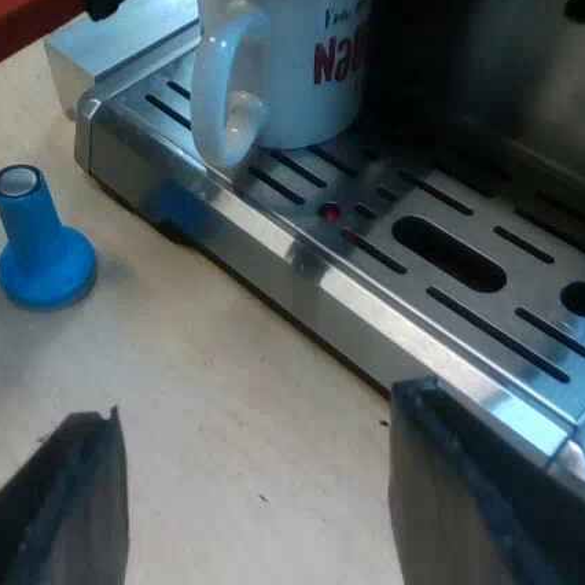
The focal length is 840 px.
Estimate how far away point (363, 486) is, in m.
0.363
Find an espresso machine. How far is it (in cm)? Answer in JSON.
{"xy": [468, 241], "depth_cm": 37.3}
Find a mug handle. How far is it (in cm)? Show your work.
Position in the image: (221, 125)
Opposite edges: (229, 3), (229, 165)
Size in pixels = 165 − 3 = 162 px
True size ≈ 7.0 cm
Depth = focal length × true size / size in pixels = 840 × 7.0 / 162 = 36.3 cm
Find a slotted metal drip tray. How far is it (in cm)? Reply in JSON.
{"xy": [433, 241], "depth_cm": 38.1}
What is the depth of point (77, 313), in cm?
43.0
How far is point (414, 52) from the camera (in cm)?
42.2
